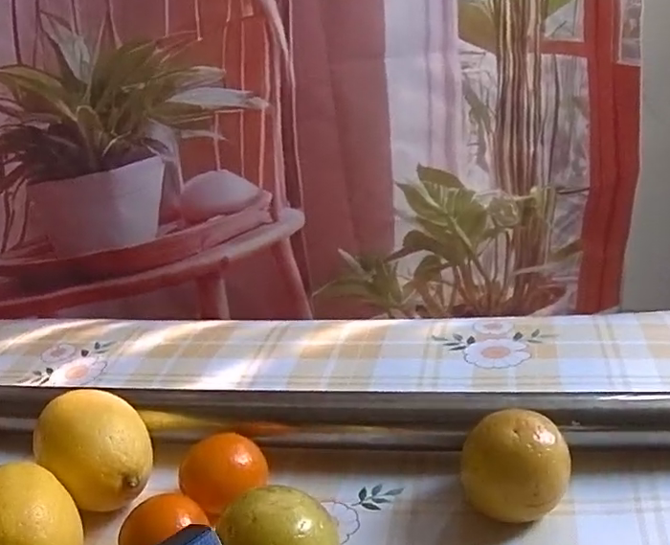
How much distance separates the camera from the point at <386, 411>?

It's roughly 32.8 cm from the lens.

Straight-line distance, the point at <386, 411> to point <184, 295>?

Around 47.8 cm, point to point.

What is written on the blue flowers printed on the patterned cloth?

The flowers are white and pink, without writing.

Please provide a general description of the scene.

Several yellow, orange and green fruits rest on a surface with a checked, floral pattern, most of them grouped at the lower left and one standing apart on the right. Behind them is a large printed backdrop depicting potted plants, a red chair and reddish drapery. Bright light falls across part of the patterned surface.

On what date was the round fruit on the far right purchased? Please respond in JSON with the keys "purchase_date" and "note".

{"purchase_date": null, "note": "The purchase date cannot be determined from the photo."}

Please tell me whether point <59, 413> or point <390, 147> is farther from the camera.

Probably point <390, 147>.

